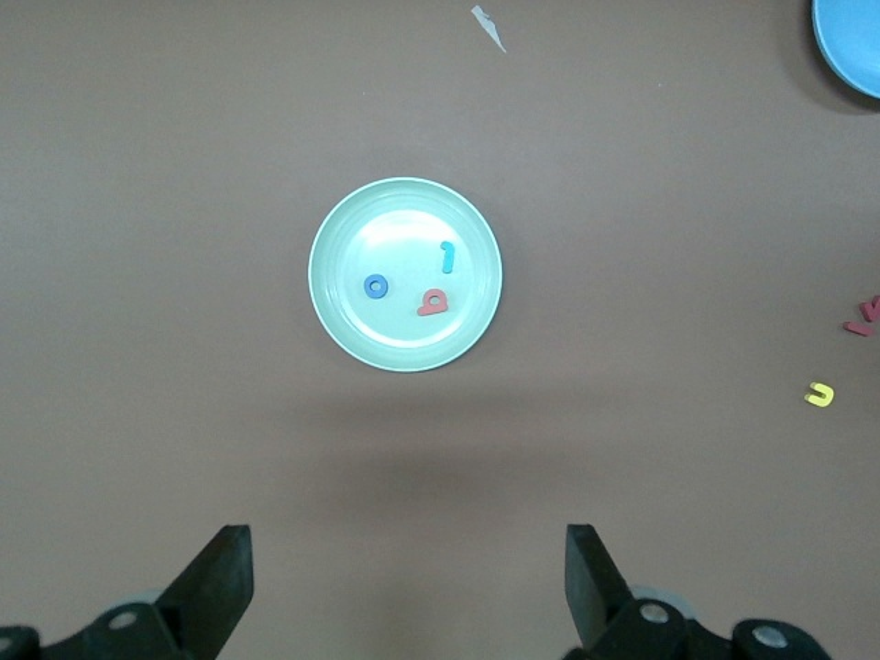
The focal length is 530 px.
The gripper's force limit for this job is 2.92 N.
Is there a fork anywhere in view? No, there isn't.
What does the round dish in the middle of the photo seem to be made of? It seems to be made of smooth, shiny plastic.
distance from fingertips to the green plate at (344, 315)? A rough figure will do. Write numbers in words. Sixteen inches.
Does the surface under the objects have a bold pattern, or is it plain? Plain grey-brown, with soft shadows
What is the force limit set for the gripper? 2.92 N
